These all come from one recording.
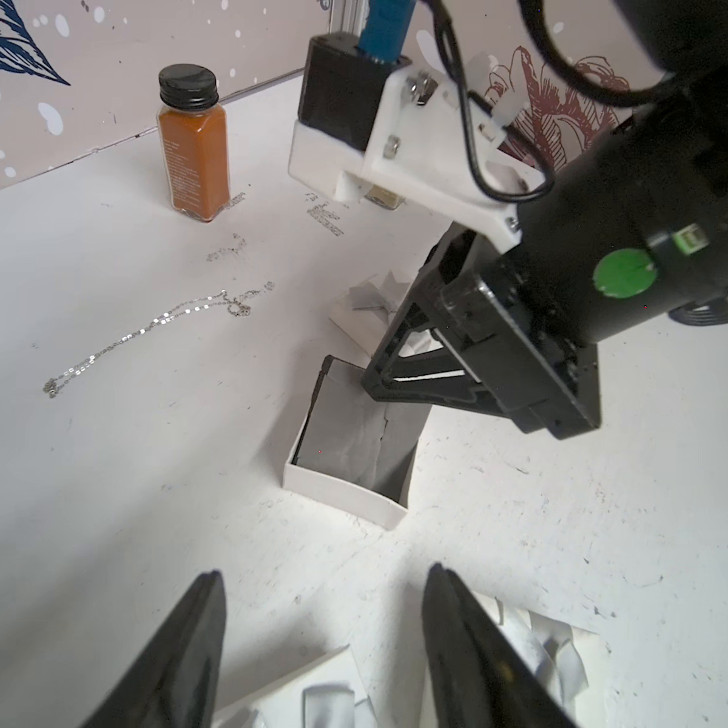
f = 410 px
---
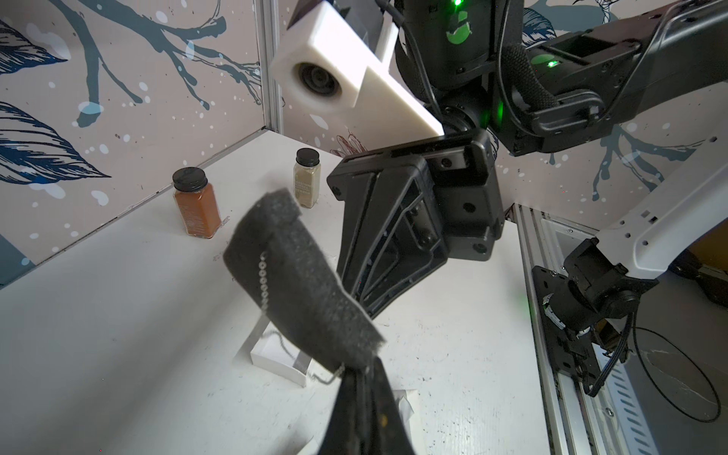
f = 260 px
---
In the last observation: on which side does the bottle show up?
left
